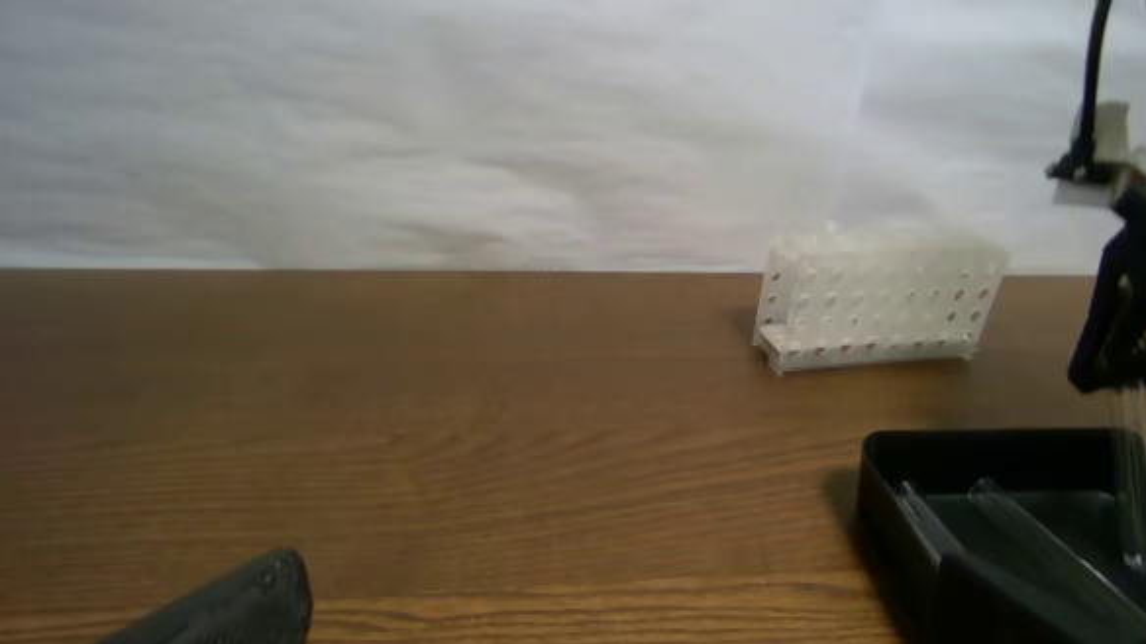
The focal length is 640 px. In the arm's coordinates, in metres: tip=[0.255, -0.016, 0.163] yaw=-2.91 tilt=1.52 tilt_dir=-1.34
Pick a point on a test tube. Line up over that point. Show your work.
Test tube: at (1131, 440)
Going straight down, the gripper lands: below the picture
Error right in the picture ≈ 0.277 m
Error up in the picture ≈ 0.215 m
Picture right, in the arm's axes = (cos(yaw), sin(yaw)) = (cos(-2.91), sin(-2.91)) = (-0.973, -0.230)
Picture up, in the arm's axes = (-sin(yaw), cos(yaw)) = (0.230, -0.973)
Move = error right · picture right + error up · picture up = 0.277 · (-0.973, -0.230) + 0.215 · (0.230, -0.973) = (-0.220, -0.273) m
New position = tip + move = (0.255, -0.016) + (-0.220, -0.273) = (0.035, -0.289) m
Length of the move = √((-0.220)² + (-0.273)²) = 0.351 m
Lined up already (within 0.02 m)? 0.351 ≥ 0.02, so no
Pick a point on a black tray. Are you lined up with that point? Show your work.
Black tray: at (1048, 464)
Going straight down, the gripper lands: below the picture
Error right in the picture ≈ 0.250 m
Error up in the picture ≈ 0.227 m
Picture right, in the arm's axes = (cos(yaw), sin(yaw)) = (cos(-2.91), sin(-2.91)) = (-0.973, -0.230)
Picture up, in the arm's axes = (-sin(yaw), cos(yaw)) = (0.230, -0.973)
Move = error right · picture right + error up · picture up = 0.250 · (-0.973, -0.230) + 0.227 · (0.230, -0.973) = (-0.191, -0.278) m
New position = tip + move = (0.255, -0.016) + (-0.191, -0.278) = (0.064, -0.294) m
Length of the move = √((-0.191)² + (-0.278)²) = 0.337 m
Lined up (within 0.02 m)? 0.337 ≥ 0.02, so no
